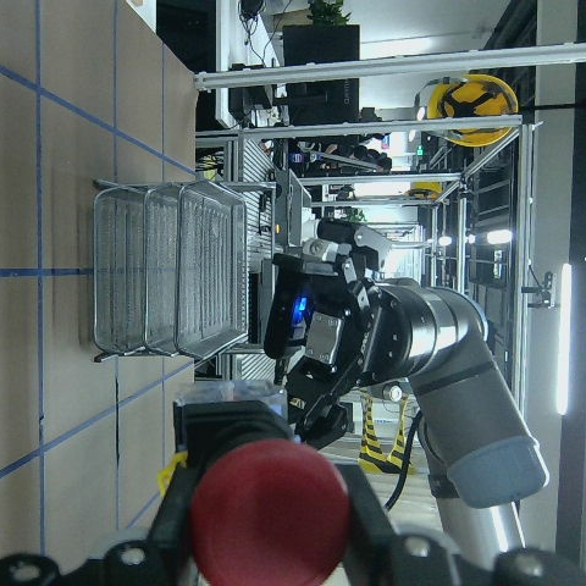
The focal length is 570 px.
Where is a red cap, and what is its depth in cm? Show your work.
Position in the image: (269, 518)
Endpoints: (191, 512), (349, 512)
Span in pixels = 349 - 191 = 158 px
Real span: about 3.5 cm
Distance from the camera = focal length * real span / span in pixels = 570 * 3.5 / 158 = 12.6 cm
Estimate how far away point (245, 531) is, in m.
0.125
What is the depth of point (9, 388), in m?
0.672
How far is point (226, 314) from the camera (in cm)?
102.1
